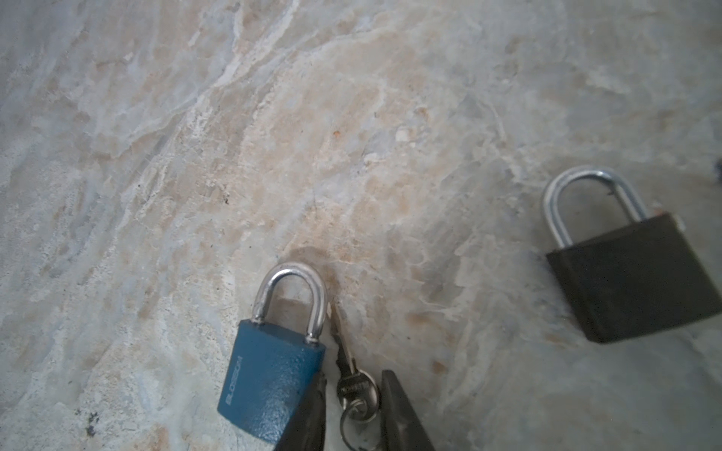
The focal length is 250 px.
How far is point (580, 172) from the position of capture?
0.283 ft

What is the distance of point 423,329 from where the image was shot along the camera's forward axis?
98 millimetres

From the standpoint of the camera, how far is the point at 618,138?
90 mm

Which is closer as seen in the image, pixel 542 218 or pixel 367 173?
pixel 542 218

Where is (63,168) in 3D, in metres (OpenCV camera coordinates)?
(-0.193, -0.049, 0.171)

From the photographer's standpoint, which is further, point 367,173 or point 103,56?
point 103,56

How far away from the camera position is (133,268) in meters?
0.142

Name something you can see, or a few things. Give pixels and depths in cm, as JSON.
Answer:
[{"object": "key", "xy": [357, 386], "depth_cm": 9.7}, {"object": "blue padlock", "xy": [270, 382], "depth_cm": 9.5}, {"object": "dark padlock", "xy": [633, 277], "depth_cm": 7.4}]

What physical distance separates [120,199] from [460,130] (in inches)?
7.52

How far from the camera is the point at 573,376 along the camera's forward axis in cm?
8.4

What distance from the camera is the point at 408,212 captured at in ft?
0.347

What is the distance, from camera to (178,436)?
0.391 feet

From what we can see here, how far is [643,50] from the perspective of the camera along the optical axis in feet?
0.303

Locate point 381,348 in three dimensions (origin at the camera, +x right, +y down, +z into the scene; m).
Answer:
(0.013, 0.039, 0.100)

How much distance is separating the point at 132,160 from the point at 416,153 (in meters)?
0.168

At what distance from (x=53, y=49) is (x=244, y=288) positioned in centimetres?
25.1

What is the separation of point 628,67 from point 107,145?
0.266 meters

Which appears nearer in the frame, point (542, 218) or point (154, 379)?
point (542, 218)
